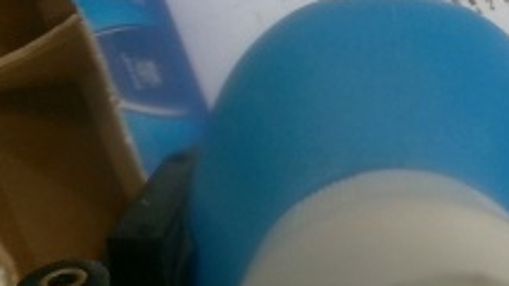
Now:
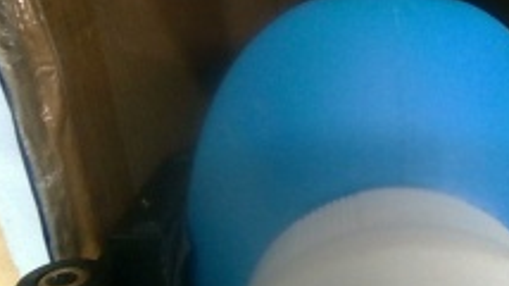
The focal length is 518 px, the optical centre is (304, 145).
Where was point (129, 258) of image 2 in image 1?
on the gripper
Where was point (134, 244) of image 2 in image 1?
on the gripper
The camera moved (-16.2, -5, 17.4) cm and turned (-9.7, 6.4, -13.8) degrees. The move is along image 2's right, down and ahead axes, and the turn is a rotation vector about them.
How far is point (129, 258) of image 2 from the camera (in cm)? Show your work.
Same point in image 1: it moves with the camera, so can't triangulate
Depth ~ 7.3 cm
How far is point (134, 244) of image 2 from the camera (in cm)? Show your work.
Same point in image 1: it moves with the camera, so can't triangulate
Depth ~ 7.3 cm
